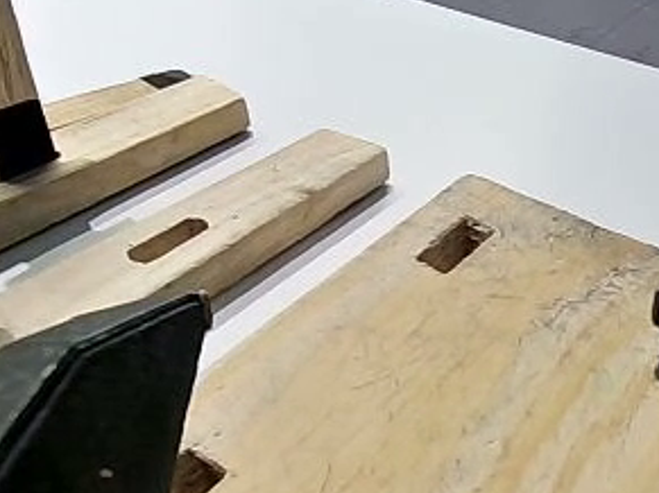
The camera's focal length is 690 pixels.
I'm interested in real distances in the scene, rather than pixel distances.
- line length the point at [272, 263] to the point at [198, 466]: 0.110 m
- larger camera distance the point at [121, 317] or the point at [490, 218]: the point at [490, 218]
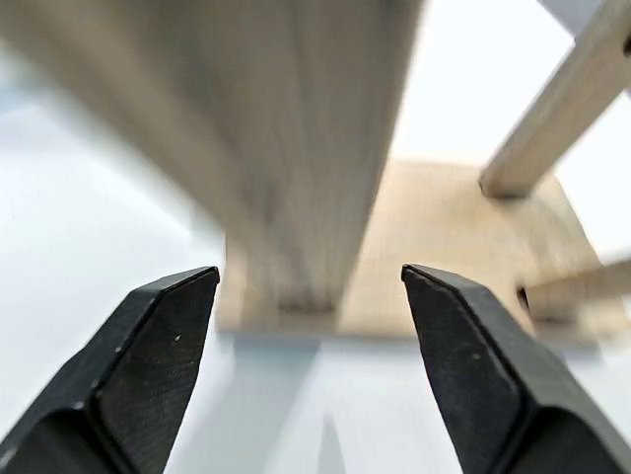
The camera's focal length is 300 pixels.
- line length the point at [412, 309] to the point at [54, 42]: 0.099 m
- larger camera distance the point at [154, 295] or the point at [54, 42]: the point at [154, 295]
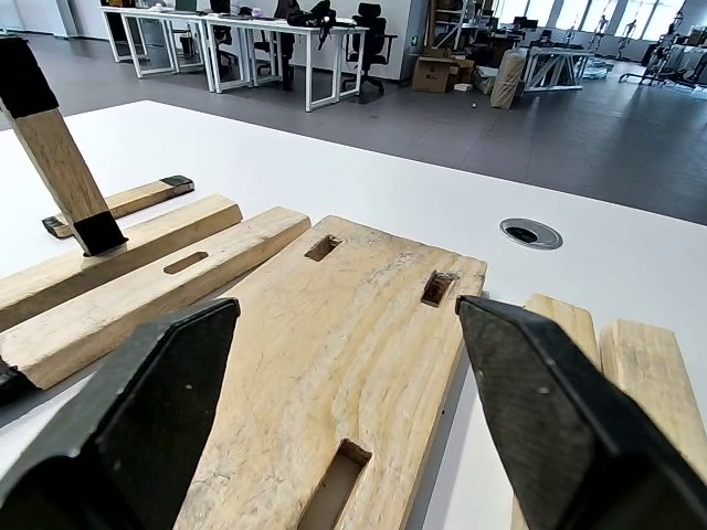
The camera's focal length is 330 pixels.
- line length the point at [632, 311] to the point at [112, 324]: 0.354 m
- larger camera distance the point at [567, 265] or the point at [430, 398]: the point at [567, 265]
